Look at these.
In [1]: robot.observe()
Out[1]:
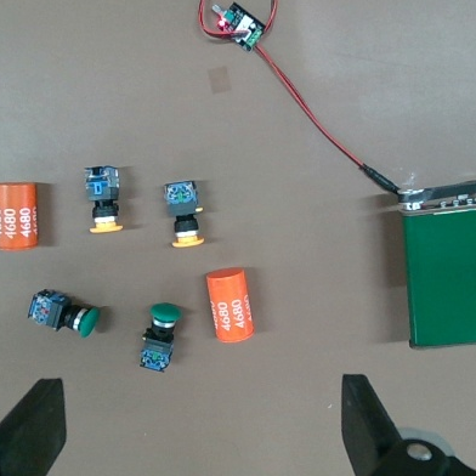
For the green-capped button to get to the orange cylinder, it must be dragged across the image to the right.
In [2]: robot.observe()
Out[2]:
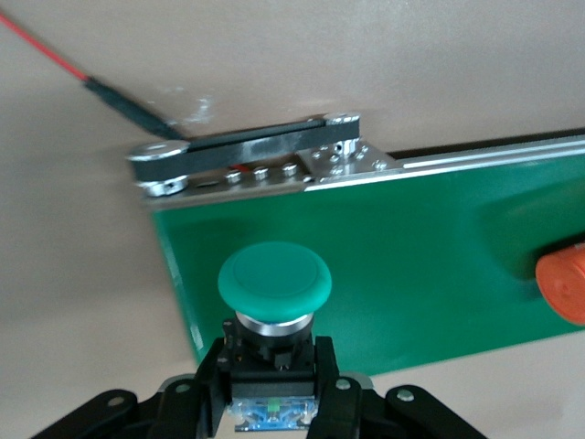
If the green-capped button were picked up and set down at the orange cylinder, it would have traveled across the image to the right.
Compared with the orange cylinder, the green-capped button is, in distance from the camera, closer.
